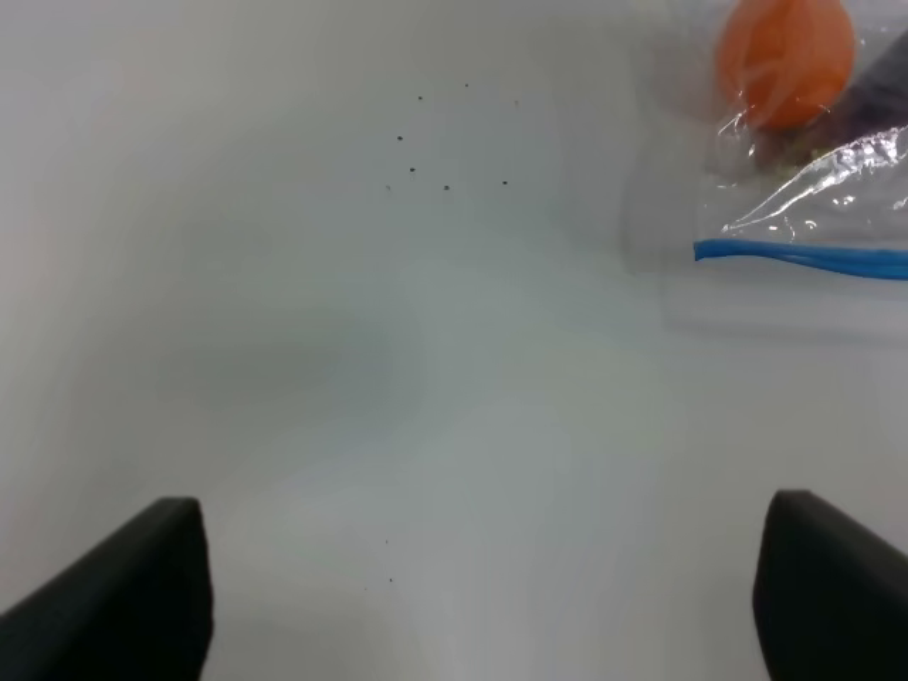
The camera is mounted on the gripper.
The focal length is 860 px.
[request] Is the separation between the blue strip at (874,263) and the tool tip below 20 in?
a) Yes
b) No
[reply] a
